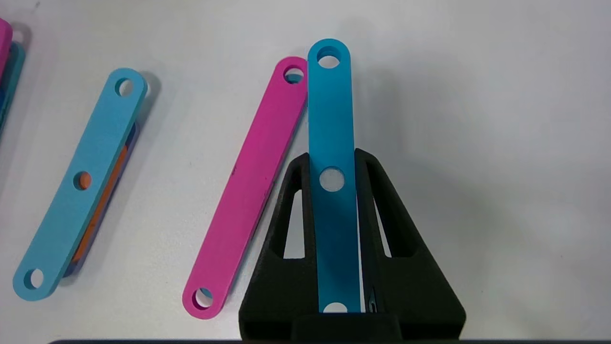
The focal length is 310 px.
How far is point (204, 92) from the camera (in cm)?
16.2
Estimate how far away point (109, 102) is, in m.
0.15
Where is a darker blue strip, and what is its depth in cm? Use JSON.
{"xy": [332, 144], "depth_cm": 12.5}
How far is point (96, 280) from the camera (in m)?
0.15
